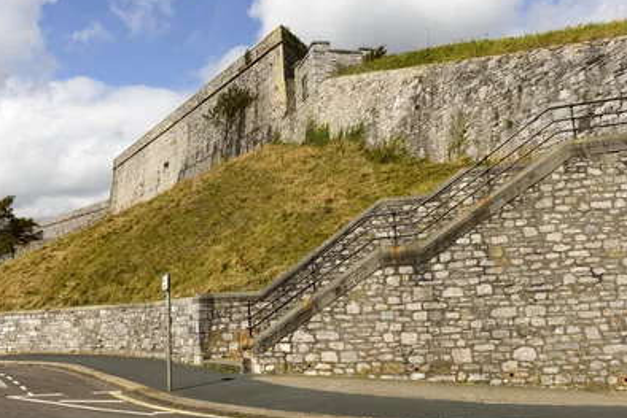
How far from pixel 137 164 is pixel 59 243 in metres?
15.5

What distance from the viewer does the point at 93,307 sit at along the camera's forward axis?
19.0 meters

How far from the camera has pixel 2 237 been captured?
42.6m

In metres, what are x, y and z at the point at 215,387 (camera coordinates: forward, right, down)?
(10.73, -2.02, 3.66)

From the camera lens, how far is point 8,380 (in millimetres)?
13287

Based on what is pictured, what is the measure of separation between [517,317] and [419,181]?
8.59 metres

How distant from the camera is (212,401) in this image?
933cm

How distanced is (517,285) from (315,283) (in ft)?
17.2

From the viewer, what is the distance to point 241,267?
18.2 meters

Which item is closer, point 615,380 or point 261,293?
point 615,380

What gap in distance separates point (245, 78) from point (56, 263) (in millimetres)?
15595

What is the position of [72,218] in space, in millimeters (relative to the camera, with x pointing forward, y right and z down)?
(54908, -25716, 1012)

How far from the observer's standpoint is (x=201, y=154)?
1410 inches

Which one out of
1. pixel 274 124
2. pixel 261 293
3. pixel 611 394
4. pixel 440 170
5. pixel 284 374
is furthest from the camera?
pixel 274 124

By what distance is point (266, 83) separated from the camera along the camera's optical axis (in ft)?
102

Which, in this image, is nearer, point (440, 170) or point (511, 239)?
point (511, 239)

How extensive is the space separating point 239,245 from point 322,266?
6438 millimetres

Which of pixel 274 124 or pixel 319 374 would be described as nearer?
pixel 319 374

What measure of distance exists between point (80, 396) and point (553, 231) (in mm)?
10303

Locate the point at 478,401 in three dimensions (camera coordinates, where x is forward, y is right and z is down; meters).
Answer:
(9.06, 2.79, 3.27)

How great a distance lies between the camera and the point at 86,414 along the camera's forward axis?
28.2 feet

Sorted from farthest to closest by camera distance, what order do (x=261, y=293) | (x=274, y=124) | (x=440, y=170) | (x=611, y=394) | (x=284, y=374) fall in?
(x=274, y=124), (x=440, y=170), (x=261, y=293), (x=284, y=374), (x=611, y=394)

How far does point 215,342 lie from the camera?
14.4 meters
